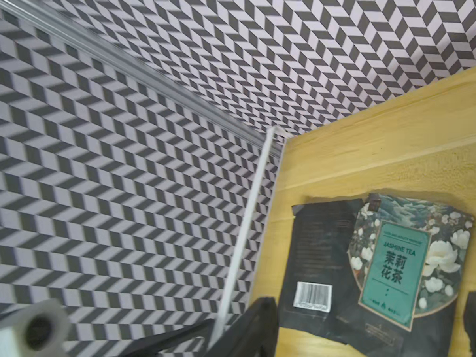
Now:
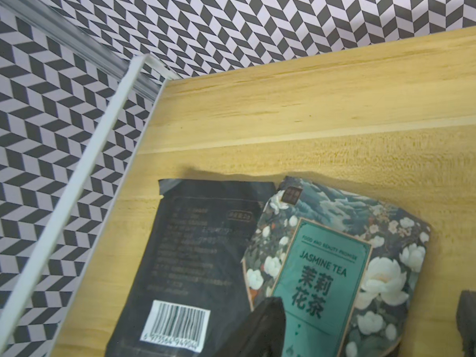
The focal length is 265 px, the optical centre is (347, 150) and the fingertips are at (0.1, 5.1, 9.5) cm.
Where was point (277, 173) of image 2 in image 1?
[364, 192]
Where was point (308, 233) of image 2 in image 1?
[388, 229]
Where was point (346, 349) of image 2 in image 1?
[419, 302]
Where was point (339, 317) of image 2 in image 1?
[413, 282]
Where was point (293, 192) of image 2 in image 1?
[375, 203]
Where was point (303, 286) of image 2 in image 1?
[388, 264]
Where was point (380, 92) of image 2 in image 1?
[429, 123]
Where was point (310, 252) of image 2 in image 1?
[390, 241]
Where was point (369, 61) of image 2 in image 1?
[420, 100]
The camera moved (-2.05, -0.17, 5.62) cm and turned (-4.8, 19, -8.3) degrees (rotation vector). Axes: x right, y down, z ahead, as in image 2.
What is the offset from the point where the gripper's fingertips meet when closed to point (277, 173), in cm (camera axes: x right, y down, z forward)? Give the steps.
In image 1: (364, 192)
Lens distortion: small
Without the rotation = (364, 192) rotated by (4.8, -19, 8.3) degrees = (270, 166)
Disparity in x = 270 − 277 = -7 px, too small to triangulate
Depth by eye ≈ 14.1 cm
Right of the camera = (x − centre x) × depth / focal length = (277 − 347) × 14.1 / 265 = -3.7 cm
Down from the camera = (y − centre y) × depth / focal length = (173 − 150) × 14.1 / 265 = 1.2 cm
From the fingertips = (right, down, depth) − fingertips = (-3.7, 1.2, 14.1) − (0.1, 5.1, 9.5) = (-3.8, -3.9, 4.6) cm
Is that point where the fingertips would close? no
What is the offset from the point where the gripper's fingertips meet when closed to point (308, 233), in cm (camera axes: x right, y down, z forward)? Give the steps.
In image 1: (388, 229)
Lens distortion: small, but non-square pixels can throw off triangulation
Depth by eye ≈ 11.5 cm
Right of the camera ≈ -1.7 cm
Down from the camera ≈ 3.3 cm
From the fingertips = (right, down, depth) − fingertips = (-1.7, 3.3, 11.5) − (0.1, 5.1, 9.5) = (-1.8, -1.8, 2.0) cm
Is that point where the fingertips would close? no
